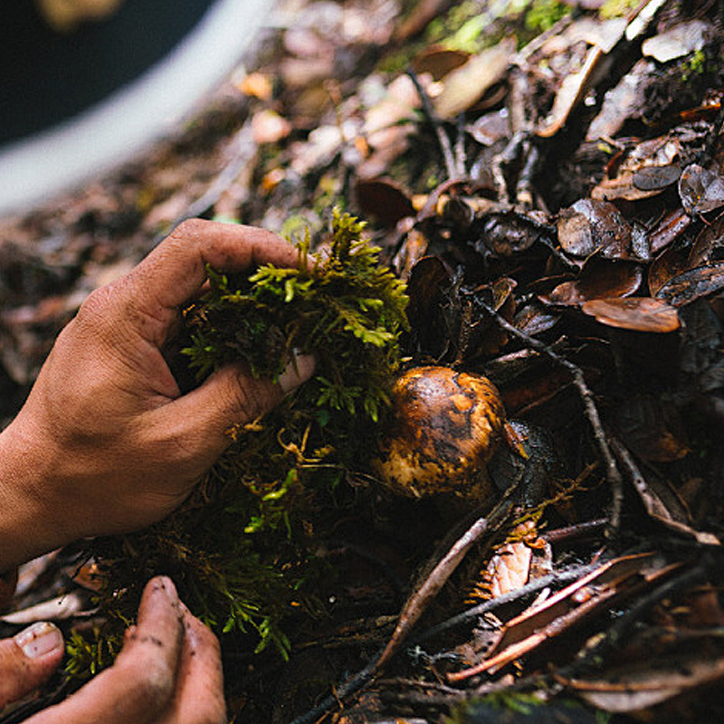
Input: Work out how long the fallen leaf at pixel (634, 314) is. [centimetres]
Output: ~4.4 cm.
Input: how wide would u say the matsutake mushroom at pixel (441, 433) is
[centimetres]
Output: ~5.1 cm.
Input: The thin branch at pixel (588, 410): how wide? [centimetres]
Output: ~0.5 cm.
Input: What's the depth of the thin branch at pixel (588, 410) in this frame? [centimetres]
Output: ~32.8 cm.
